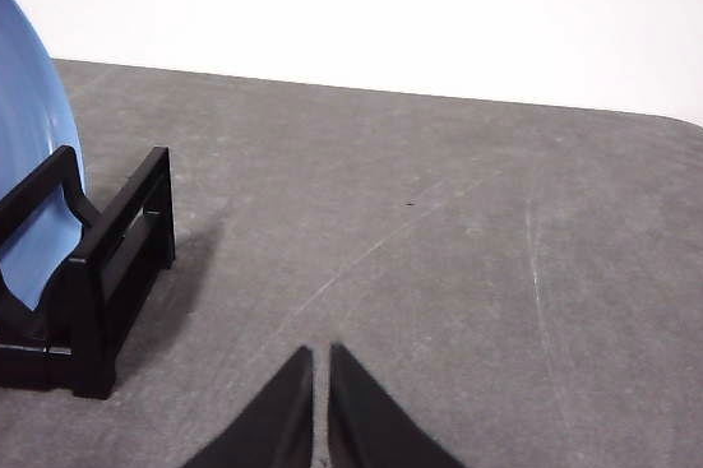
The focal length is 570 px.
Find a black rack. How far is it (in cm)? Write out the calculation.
Position in the image: (63, 343)
Opposite edges: (26, 387), (54, 152)
Span in pixels = sqrt((54 - 26)^2 + (387 - 152)^2) = 237 px
Actual span ≈ 12.3 cm
Distance = focal length * actual span / span in pixels = 570 * 12.3 / 237 = 29.6 cm
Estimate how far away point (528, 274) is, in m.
0.388
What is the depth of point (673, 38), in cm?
66.1
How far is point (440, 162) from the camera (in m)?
0.538
